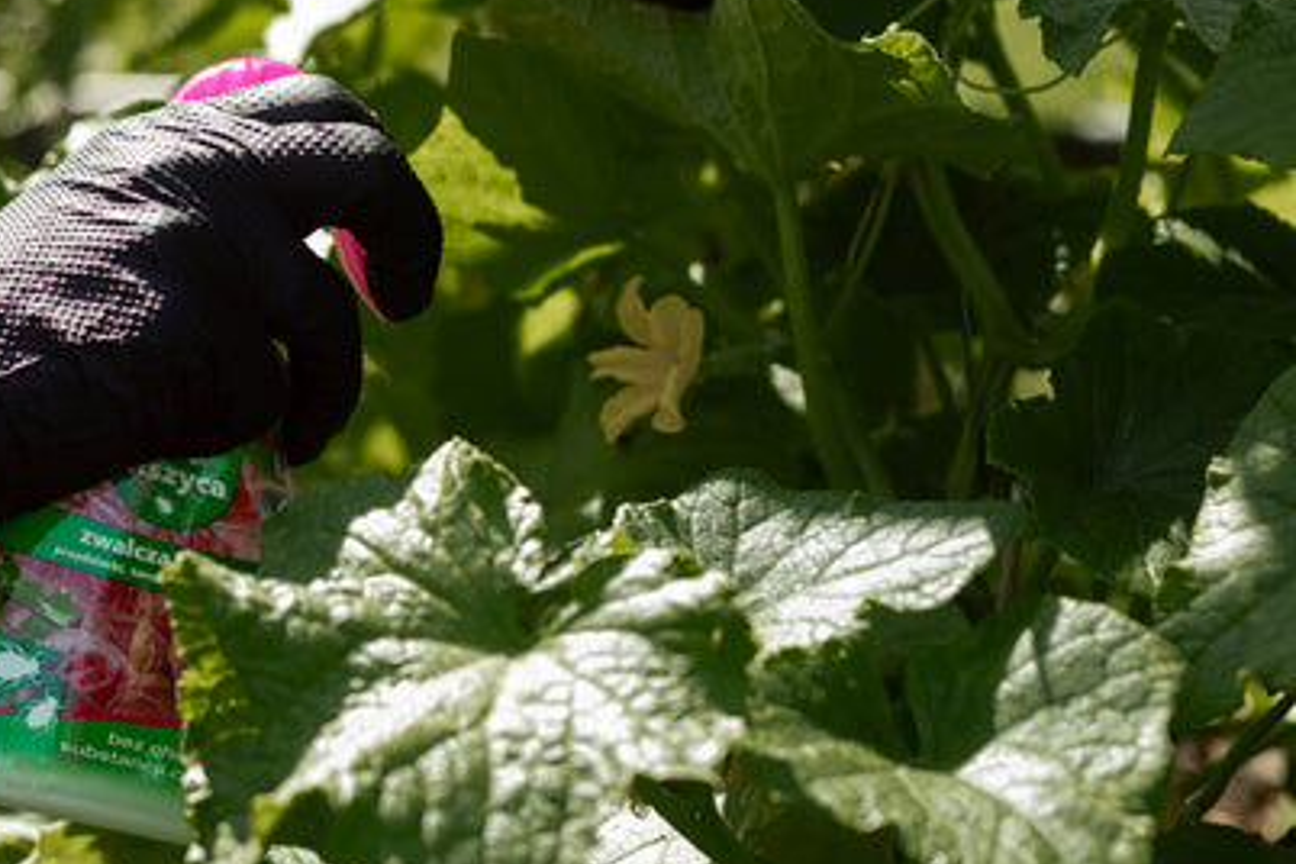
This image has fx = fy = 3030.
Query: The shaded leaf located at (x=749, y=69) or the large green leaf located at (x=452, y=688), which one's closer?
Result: large green leaf
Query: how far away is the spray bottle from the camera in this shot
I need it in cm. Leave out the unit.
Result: 92.9
